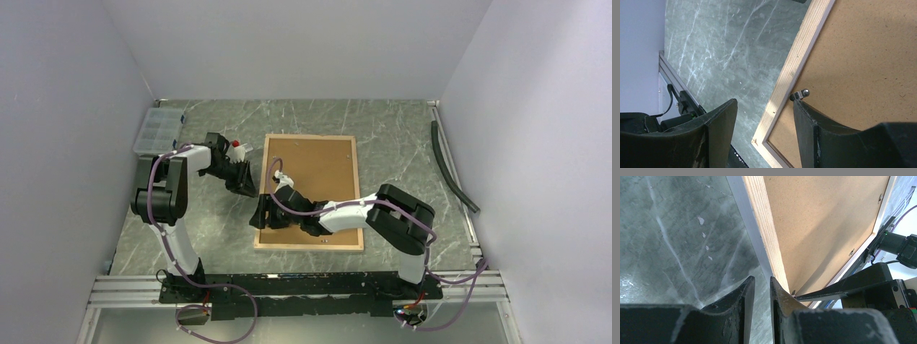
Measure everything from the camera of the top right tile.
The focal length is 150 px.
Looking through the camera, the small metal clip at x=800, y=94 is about 0.15 meters away.
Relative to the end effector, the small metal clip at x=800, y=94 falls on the right.
